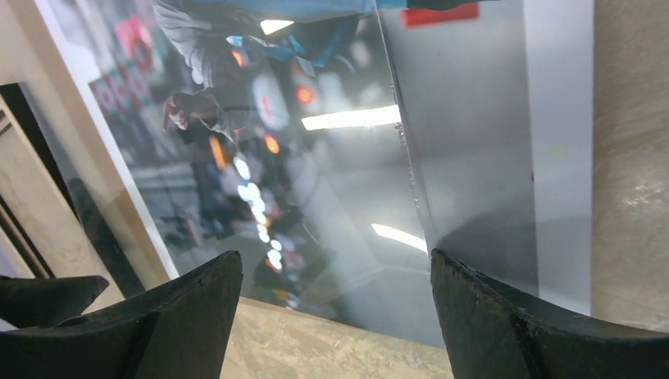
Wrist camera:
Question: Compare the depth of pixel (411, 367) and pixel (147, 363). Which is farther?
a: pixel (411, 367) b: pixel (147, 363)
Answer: a

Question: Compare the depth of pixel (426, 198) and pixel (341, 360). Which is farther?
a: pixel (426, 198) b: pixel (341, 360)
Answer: b

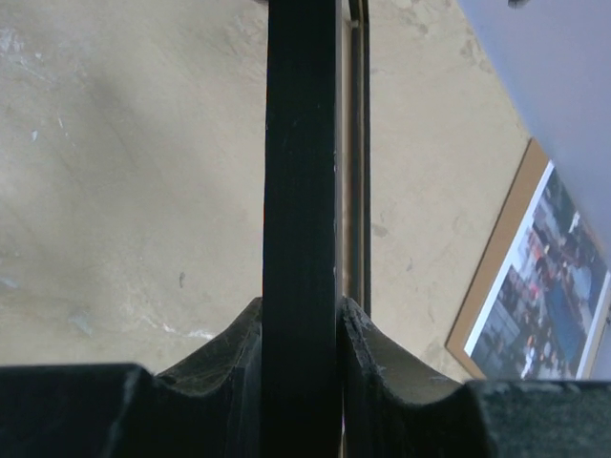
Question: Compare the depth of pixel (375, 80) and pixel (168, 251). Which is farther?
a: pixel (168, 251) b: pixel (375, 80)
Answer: b

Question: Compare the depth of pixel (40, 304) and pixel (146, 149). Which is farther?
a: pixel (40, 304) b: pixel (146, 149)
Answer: b

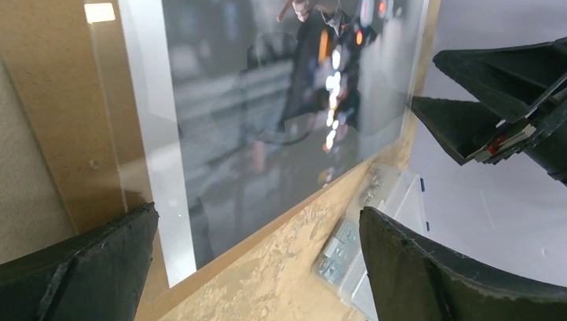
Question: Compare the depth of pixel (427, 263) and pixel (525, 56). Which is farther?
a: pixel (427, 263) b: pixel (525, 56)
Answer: b

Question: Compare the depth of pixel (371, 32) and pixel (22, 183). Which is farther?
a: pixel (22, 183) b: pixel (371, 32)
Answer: b

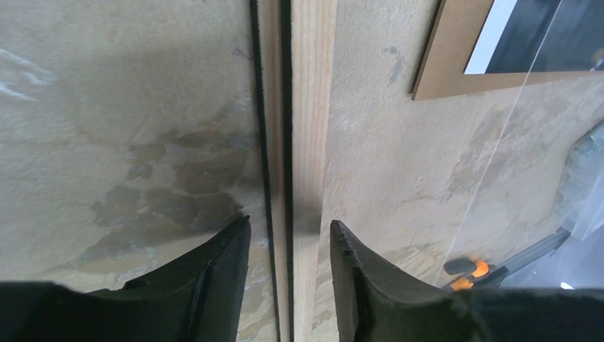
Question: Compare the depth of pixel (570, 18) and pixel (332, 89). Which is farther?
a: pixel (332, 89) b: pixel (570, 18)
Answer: b

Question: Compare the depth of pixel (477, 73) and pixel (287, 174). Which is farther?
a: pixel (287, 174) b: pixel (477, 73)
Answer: b

